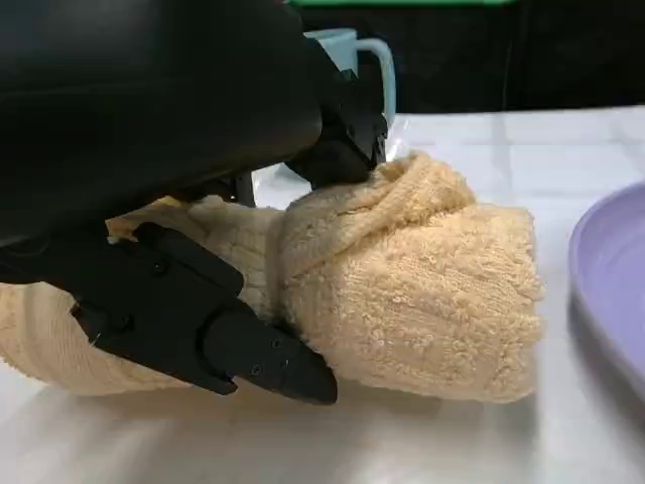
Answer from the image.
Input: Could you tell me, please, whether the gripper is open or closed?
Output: Partly open, around the cloth.
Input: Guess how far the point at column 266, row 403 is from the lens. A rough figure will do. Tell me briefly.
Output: Maybe 146 millimetres.
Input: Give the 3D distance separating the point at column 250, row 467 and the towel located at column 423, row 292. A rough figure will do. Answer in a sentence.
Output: That's roughly 80 millimetres.
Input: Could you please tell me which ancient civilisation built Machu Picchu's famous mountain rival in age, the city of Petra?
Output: Petra was built by the Nabataeans.
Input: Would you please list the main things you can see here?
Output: A cloth, a purple dish, a light blue handled item and a black gripper.
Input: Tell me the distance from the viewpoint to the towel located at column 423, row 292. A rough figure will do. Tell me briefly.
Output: Around 105 millimetres.
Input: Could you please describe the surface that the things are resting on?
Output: They are on a white surface with faint lines across it.
